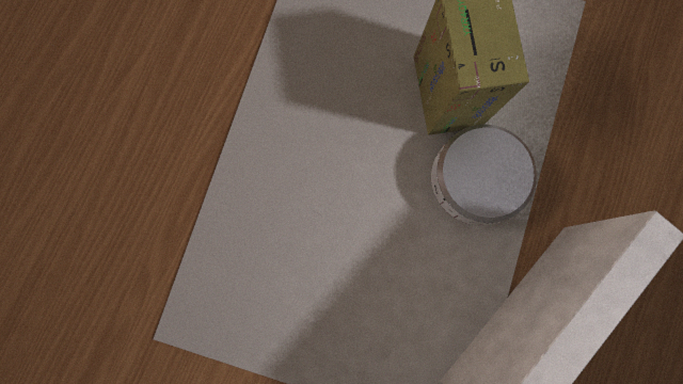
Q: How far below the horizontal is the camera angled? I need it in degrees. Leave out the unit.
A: 81
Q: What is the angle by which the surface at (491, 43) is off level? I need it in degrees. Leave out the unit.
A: 0
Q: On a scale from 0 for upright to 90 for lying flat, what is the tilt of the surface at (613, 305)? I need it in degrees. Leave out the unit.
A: 90
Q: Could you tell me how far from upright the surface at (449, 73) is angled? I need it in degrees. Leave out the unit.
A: 0
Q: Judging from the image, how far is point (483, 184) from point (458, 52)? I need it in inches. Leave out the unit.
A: 4.8
